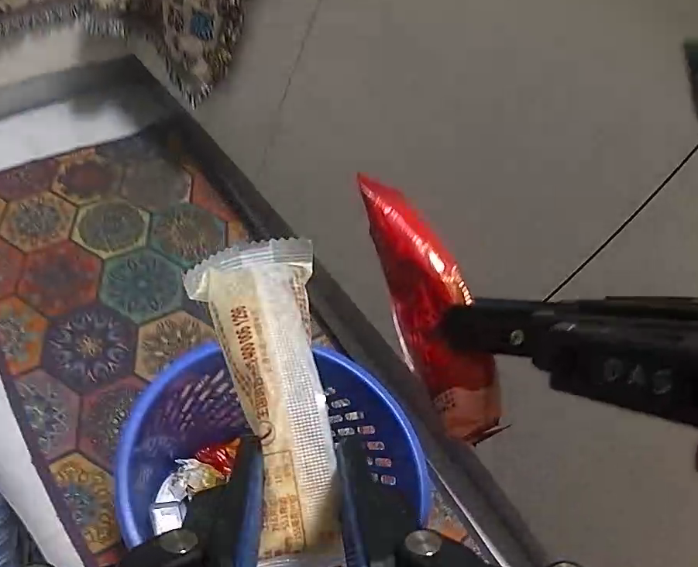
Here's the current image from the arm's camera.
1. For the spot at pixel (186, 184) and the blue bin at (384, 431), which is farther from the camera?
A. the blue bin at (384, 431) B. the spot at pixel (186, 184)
B
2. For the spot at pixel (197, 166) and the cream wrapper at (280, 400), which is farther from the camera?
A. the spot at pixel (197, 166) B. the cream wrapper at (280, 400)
A
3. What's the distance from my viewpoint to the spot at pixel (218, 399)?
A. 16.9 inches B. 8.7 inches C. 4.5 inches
A
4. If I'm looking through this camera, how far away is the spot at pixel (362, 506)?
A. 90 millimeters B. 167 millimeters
A
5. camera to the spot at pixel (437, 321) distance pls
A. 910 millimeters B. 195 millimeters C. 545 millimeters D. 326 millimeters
B
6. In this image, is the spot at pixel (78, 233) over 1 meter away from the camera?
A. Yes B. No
B
